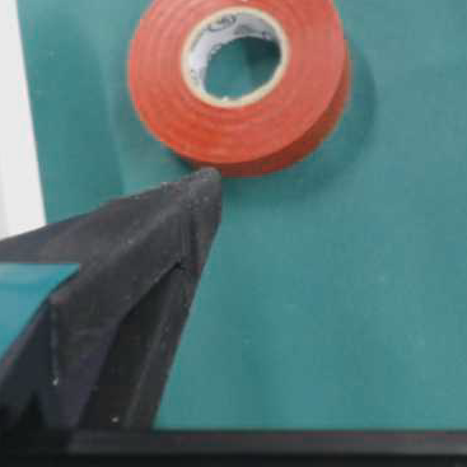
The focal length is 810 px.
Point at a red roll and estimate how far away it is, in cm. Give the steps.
Pixel: (260, 132)
Edges: (129, 66), (349, 66)
Size in the image = 349 − 129 = 220 px
Real size ≈ 7.5 cm
Depth = focal length × real size / size in the image = 810 × 7.5 / 220 = 27.6 cm
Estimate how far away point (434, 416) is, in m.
0.245
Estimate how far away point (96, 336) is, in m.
0.108
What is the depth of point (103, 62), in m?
0.297
